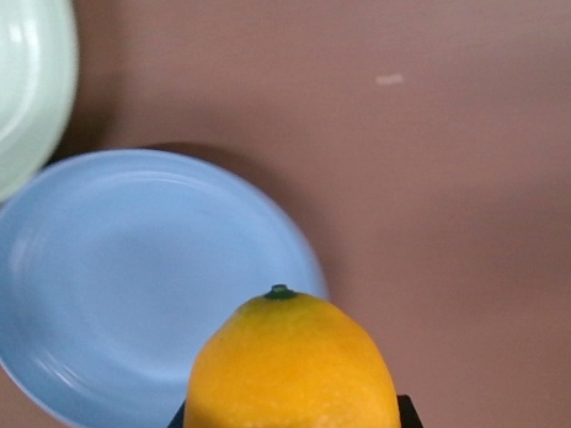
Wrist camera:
Find the depth of the bare blue plate at 131,289. From the viewpoint of this photo, the bare blue plate at 131,289 is 28.3 centimetres away.
If I'm looking through this camera, how far away is the spot at 374,161? The distance from the camera to the spot at 374,161 is 26.2 centimetres.
Please compute the straight-line distance between the bare blue plate at 131,289 and the spot at 374,161. The spot at 374,161 lies at a distance from the bare blue plate at 131,289 of about 15.8 centimetres.
Give me the range from the camera to the spot at 288,156. The spot at 288,156 appears at a camera distance of 26.3 centimetres.
Guess how far the spot at 250,368 is from the lens. The distance from the camera to the spot at 250,368 is 12.1 centimetres.
How far away does the spot at 311,35 sit from the point where this was shot? From the viewpoint of this photo, the spot at 311,35 is 24.3 centimetres away.
